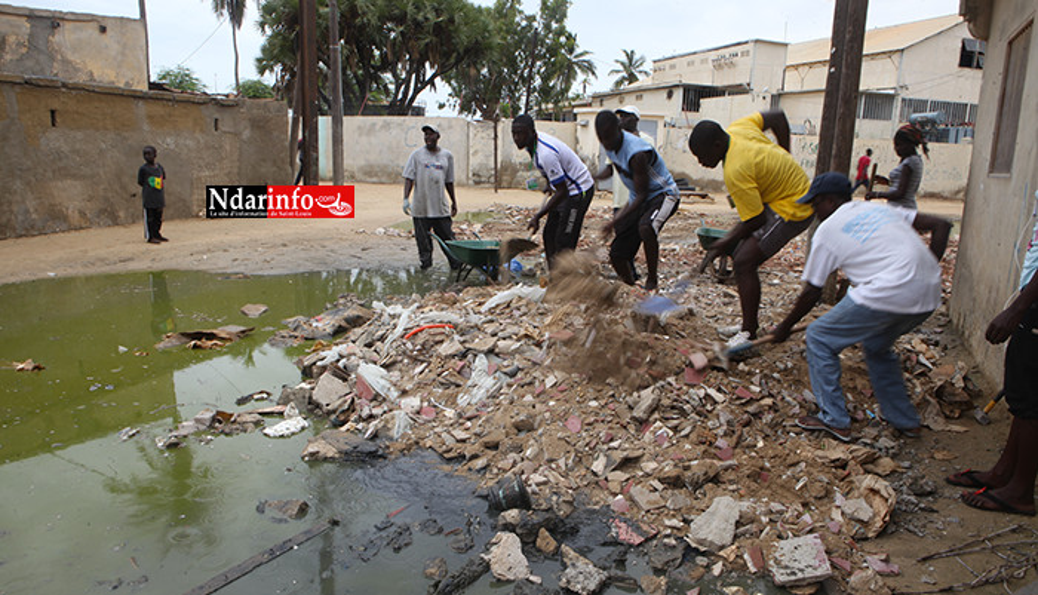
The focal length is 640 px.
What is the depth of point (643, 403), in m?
3.65
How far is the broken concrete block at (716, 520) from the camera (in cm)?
287.9
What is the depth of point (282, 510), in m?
3.15
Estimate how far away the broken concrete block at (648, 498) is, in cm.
311.3
